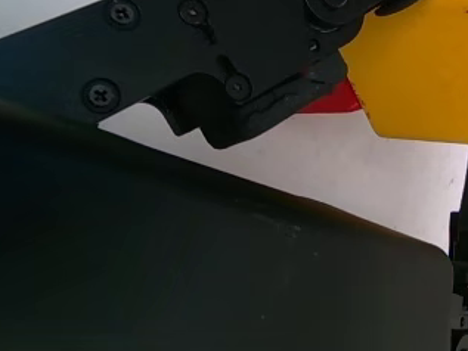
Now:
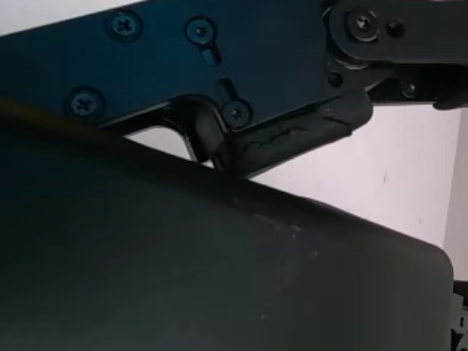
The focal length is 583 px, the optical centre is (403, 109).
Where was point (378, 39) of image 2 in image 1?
on the gripper
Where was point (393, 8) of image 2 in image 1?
on the gripper
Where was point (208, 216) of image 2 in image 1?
on the gripper
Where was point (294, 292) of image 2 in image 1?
on the gripper
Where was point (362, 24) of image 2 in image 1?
on the gripper
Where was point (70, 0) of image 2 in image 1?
hidden
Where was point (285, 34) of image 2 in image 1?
on the gripper
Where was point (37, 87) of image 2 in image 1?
on the gripper
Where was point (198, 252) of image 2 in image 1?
on the gripper
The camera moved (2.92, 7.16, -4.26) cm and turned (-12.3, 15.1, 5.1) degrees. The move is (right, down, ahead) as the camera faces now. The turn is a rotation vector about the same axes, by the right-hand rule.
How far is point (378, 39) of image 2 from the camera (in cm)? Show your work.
Same point in image 1: it moves with the camera, so can't triangulate
Estimated depth ≈ 9.1 cm
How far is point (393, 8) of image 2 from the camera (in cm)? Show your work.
Same point in image 1: it moves with the camera, so can't triangulate
Estimated depth ≈ 9.3 cm
